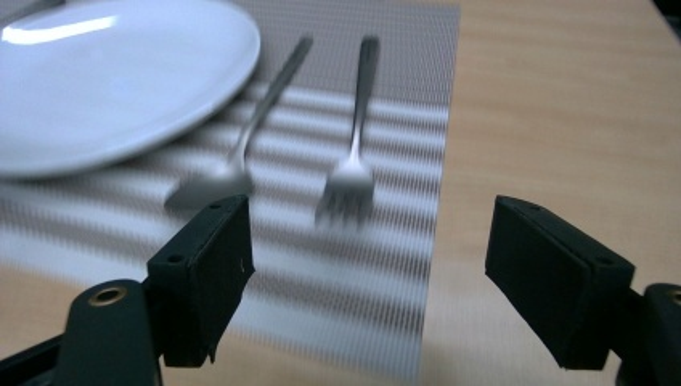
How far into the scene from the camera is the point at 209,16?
270 mm

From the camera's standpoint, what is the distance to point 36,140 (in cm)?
19.6

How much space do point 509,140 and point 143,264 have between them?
19.4 centimetres

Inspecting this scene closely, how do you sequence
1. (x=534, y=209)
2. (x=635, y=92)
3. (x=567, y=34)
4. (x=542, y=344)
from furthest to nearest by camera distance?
(x=567, y=34)
(x=635, y=92)
(x=542, y=344)
(x=534, y=209)

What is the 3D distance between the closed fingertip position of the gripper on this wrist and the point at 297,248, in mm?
52

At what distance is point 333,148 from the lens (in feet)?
0.628

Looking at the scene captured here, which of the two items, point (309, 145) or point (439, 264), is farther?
point (309, 145)

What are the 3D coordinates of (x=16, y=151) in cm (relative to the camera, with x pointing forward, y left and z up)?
(18.7, 17.4, 2.2)

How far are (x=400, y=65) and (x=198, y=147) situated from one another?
0.145m

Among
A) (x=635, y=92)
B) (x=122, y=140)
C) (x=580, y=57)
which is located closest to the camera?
(x=122, y=140)

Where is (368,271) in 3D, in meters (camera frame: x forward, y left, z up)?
(0.146, -0.012, -0.033)

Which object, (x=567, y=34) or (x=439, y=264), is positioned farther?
(x=567, y=34)

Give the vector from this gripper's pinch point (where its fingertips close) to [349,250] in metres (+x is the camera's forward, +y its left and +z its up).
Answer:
(0.040, 0.005, -0.018)

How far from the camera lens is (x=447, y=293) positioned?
139 mm

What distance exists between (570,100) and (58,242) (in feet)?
0.951

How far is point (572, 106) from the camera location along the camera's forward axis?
0.692ft

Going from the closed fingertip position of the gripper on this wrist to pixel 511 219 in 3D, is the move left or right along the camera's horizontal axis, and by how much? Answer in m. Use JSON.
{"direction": "right", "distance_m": 0.034}

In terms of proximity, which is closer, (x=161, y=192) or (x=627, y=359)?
(x=627, y=359)

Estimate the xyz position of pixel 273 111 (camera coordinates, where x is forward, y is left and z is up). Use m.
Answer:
(0.213, 0.040, 0.049)

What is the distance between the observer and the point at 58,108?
0.215m

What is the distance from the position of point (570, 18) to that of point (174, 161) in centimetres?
32.0

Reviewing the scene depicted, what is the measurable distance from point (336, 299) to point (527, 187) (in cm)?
11.0

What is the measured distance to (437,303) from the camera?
13.7cm

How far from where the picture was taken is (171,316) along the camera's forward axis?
0.067m

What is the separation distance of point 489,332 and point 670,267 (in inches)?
3.40

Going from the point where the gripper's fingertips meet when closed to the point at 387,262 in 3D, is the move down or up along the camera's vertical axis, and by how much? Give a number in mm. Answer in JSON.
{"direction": "down", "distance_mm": 23}

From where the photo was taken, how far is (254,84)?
9.11 inches
